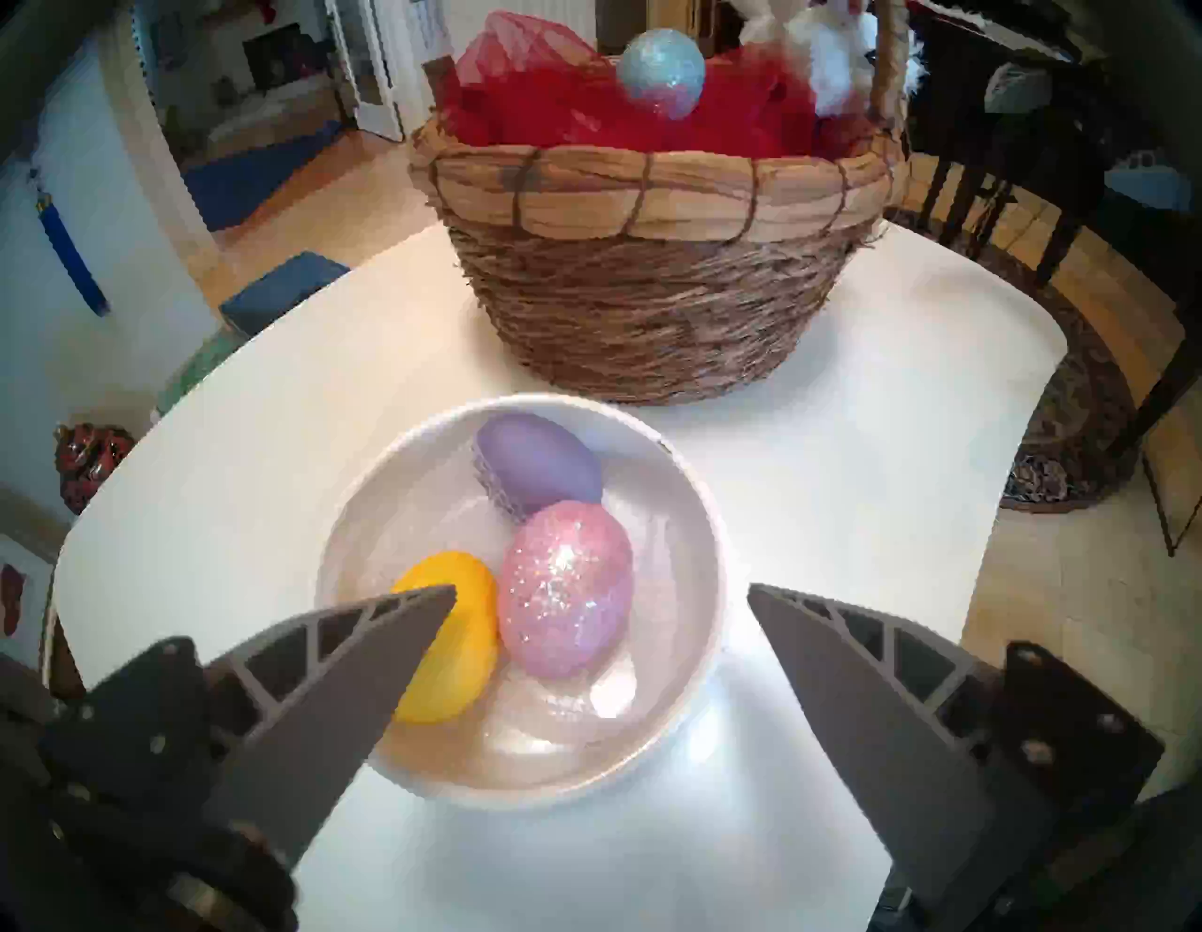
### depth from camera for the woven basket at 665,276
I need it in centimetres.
16.9

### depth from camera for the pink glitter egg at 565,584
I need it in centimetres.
13.3

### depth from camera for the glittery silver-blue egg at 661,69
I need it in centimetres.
17.5

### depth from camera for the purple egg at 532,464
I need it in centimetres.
16.3

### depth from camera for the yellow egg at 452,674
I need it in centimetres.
12.6

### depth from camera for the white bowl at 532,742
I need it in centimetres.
14.5

